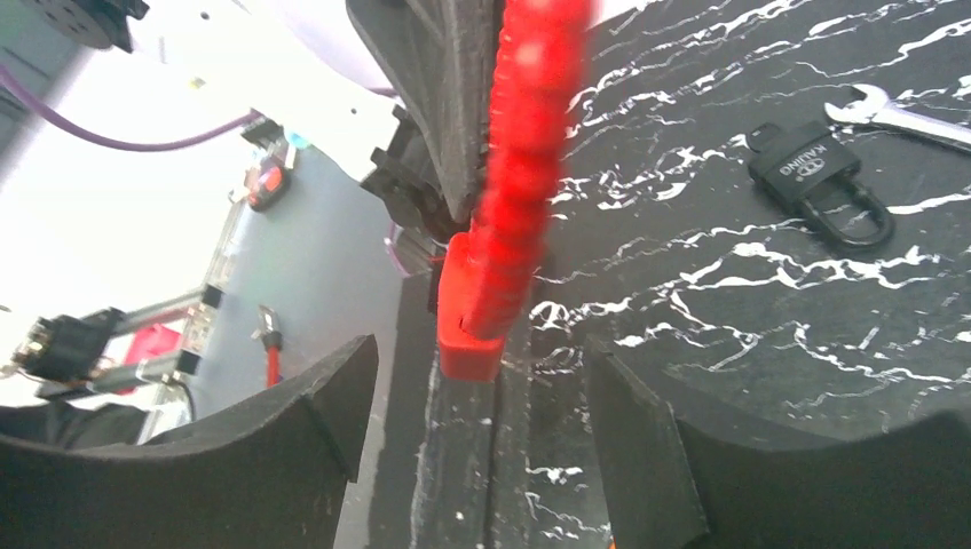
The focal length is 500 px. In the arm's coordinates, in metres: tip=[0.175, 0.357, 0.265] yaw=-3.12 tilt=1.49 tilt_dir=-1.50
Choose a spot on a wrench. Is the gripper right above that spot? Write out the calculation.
Wrench: pixel (871, 111)
Where the gripper would land: (664, 490)
Offset right in the picture ≈ 0.208 m
Offset up in the picture ≈ 0.238 m
Picture right, in the arm's axes = (cos(yaw), sin(yaw)) = (cos(-3.12), sin(-3.12)) = (-1.000, -0.022)
Picture up, in the arm's axes = (-sin(yaw), cos(yaw)) = (0.022, -1.000)
Move = offset right × picture right + offset up × picture up = 0.208 × (-1.000, -0.022) + 0.238 × (0.022, -1.000) = (-0.203, -0.243) m
Goal = tip + move = (0.175, 0.357) + (-0.203, -0.243) = (-0.028, 0.114) m
Distance to move = √((-0.203)² + (-0.243)²) = 0.317 m
Lined up (within 0.02 m)? 0.317 ≥ 0.02, so no
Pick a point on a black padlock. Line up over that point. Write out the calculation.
Black padlock: pixel (800, 160)
Where the gripper would land: (664, 490)
Offset right in the picture ≈ 0.148 m
Offset up in the picture ≈ 0.199 m
Picture right, in the arm's axes = (cos(yaw), sin(yaw)) = (cos(-3.12), sin(-3.12)) = (-1.000, -0.022)
Picture up, in the arm's axes = (-sin(yaw), cos(yaw)) = (0.022, -1.000)
Move = offset right × picture right + offset up × picture up = 0.148 × (-1.000, -0.022) + 0.199 × (0.022, -1.000) = (-0.144, -0.202) m
Goal = tip + move = (0.175, 0.357) + (-0.144, -0.202) = (0.031, 0.155) m
Distance to move = √((-0.144)² + (-0.202)²) = 0.248 m
Lined up to begin with (within 0.02 m)? 0.248 ≥ 0.02, so no
